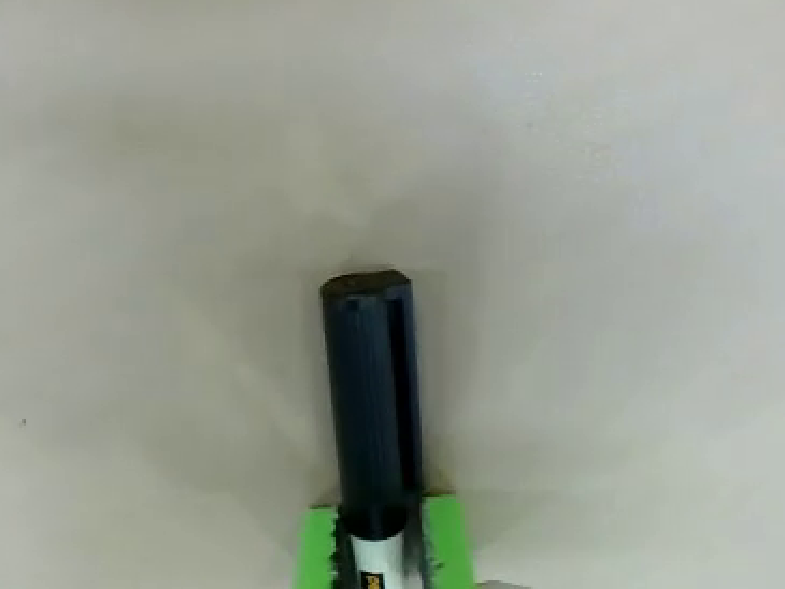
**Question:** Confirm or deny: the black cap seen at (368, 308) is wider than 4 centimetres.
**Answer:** No.

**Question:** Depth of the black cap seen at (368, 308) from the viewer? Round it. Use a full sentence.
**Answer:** From where the picture was taken, the black cap seen at (368, 308) is about 13 centimetres away.

